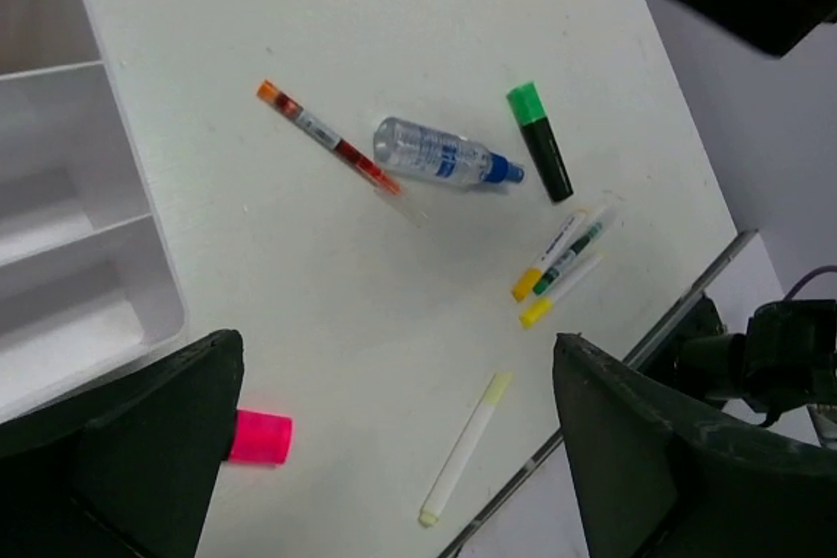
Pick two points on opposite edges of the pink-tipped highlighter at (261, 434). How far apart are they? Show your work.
Physical size ≈ 2.6 cm
Opposite edges: (257, 462), (265, 413)
Size in the image = √((265 - 257)² + (462 - 413)²) = 50 px
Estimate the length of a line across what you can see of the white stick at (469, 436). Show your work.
Physical size ≈ 12.5 cm
Opposite edges: (423, 525), (503, 373)
Size in the image = √((503 - 423)² + (525 - 373)²) = 172 px
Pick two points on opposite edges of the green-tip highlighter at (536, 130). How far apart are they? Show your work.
Physical size ≈ 10.5 cm
Opposite edges: (518, 86), (565, 199)
Size in the image = √((565 - 518)² + (199 - 86)²) = 122 px
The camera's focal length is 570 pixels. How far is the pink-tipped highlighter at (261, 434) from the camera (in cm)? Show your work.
Depth = focal length × physical size / size in the image = 570 × 2.6 / 50 = 29.6 cm
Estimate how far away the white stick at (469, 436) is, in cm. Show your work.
Depth = focal length × physical size / size in the image = 570 × 12.5 / 172 = 41.4 cm
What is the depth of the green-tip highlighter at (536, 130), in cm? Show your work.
Depth = focal length × physical size / size in the image = 570 × 10.5 / 122 = 49.1 cm
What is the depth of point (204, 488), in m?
0.124
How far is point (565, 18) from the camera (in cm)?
56.7
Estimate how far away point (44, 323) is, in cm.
26.4
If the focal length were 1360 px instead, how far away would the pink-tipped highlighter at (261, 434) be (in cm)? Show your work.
Depth = focal length × physical size / size in the image = 1360 × 2.6 / 50 = 70.7 cm
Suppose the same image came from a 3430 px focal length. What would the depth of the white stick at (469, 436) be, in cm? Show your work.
Depth = focal length × physical size / size in the image = 3430 × 12.5 / 172 = 249.3 cm
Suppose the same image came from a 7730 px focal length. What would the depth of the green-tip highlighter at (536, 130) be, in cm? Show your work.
Depth = focal length × physical size / size in the image = 7730 × 10.5 / 122 = 665.3 cm
